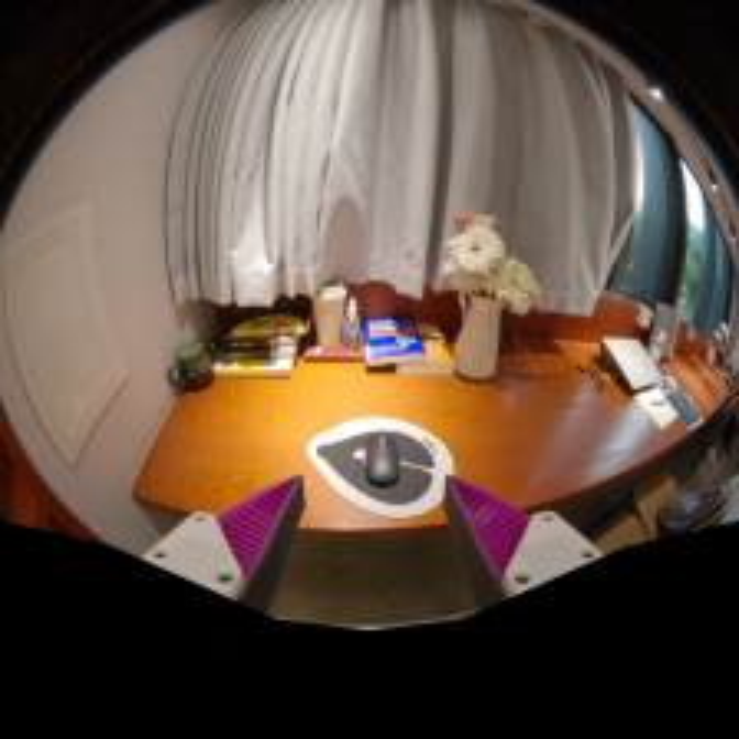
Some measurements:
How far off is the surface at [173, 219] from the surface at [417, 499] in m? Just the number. 0.769
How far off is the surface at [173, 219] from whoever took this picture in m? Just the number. 0.475
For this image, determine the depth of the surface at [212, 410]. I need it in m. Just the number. 0.581
